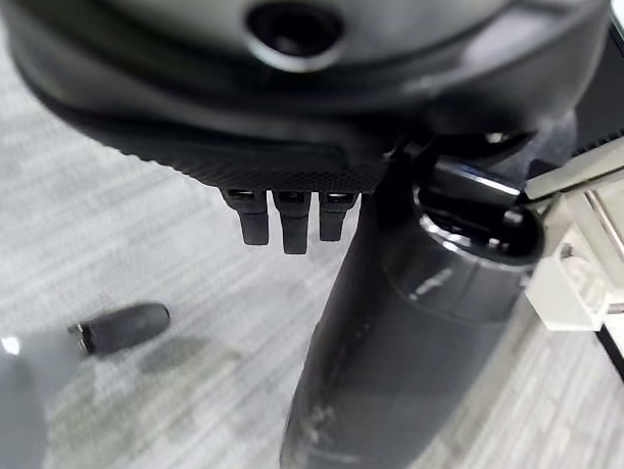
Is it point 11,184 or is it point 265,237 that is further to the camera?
point 11,184

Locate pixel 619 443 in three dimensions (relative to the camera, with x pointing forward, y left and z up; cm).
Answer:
(93.1, -102.0, -69.4)

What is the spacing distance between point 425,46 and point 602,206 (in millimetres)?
1085

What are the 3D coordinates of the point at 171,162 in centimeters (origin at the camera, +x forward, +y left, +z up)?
(7.3, 3.2, 1.6)

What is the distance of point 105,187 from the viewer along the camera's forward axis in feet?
1.901

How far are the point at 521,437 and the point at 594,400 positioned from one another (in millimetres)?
378

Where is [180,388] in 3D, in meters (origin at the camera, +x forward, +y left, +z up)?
(0.533, 0.226, -0.265)

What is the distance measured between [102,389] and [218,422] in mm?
191

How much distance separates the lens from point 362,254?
0.211 feet

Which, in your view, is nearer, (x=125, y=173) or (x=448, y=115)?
(x=448, y=115)

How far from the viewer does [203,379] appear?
21.65 inches

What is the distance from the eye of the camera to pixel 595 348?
986 mm

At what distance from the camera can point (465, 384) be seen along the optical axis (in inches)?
2.40

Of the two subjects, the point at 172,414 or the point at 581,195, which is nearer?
the point at 172,414

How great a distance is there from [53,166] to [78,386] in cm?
36.6

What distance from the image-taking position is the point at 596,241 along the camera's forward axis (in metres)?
0.844

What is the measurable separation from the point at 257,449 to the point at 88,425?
27.2cm

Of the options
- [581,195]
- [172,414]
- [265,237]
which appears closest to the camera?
[265,237]

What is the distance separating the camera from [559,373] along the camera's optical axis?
2.954ft

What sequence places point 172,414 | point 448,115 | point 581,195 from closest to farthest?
point 448,115 → point 172,414 → point 581,195

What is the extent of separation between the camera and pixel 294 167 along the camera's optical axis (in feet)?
0.226

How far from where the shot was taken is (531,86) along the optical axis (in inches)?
1.70
